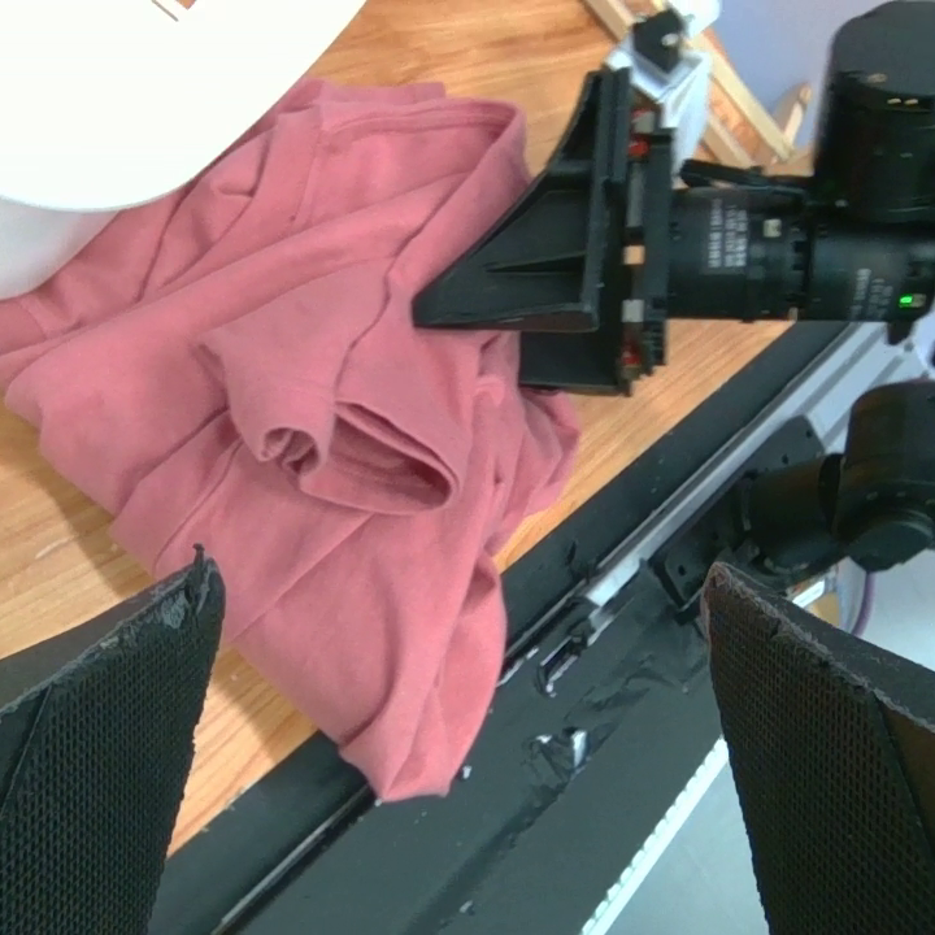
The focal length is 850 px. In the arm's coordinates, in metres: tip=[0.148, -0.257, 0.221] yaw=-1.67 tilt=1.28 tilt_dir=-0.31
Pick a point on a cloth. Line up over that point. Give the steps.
Cloth: at (307, 436)
Spot straight below the gripper: (151, 679)
Gap right in the picture ≈ 0.022 m
Gap up in the picture ≈ 0.077 m
Picture right, in the arm's axes = (cos(yaw), sin(yaw)) = (cos(-1.67), sin(-1.67)) = (-0.099, -0.995)
Picture up, in the arm's axes = (-sin(yaw), cos(yaw)) = (0.995, -0.099)
Move = gap right × picture right + gap up × picture up = 0.022 × (-0.099, -0.995) + 0.077 × (0.995, -0.099) = (0.074, -0.030) m
Target = tip + move = (0.148, -0.257) + (0.074, -0.030) = (0.222, -0.287) m
Length of the move = √(0.074² + (-0.030)²) = 0.080 m
Lined up before moving (within 0.02 m)? 0.080 ≥ 0.02, so no
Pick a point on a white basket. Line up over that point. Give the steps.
White basket: at (24, 114)
Spot straight below the gripper: (151, 679)
Gap right in the picture ≈ -0.081 m
Gap up in the picture ≈ 0.109 m
Picture right, in the arm's axes = (cos(yaw), sin(yaw)) = (cos(-1.67), sin(-1.67)) = (-0.099, -0.995)
Picture up, in the arm's axes = (-sin(yaw), cos(yaw)) = (0.995, -0.099)
Move = gap right × picture right + gap up × picture up = -0.081 × (-0.099, -0.995) + 0.109 × (0.995, -0.099) = (0.116, 0.070) m
Target = tip + move = (0.148, -0.257) + (0.116, 0.070) = (0.264, -0.187) m
Length of the move = √(0.116² + 0.070²) = 0.135 m
Lined up before moving (within 0.02 m)? 0.135 ≥ 0.02, so no
